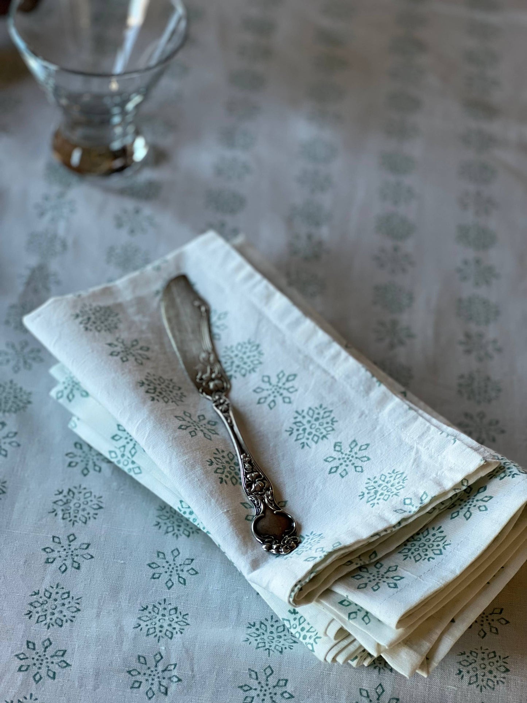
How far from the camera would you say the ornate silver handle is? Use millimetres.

517 millimeters.

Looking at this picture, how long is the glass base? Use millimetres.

62 millimeters.

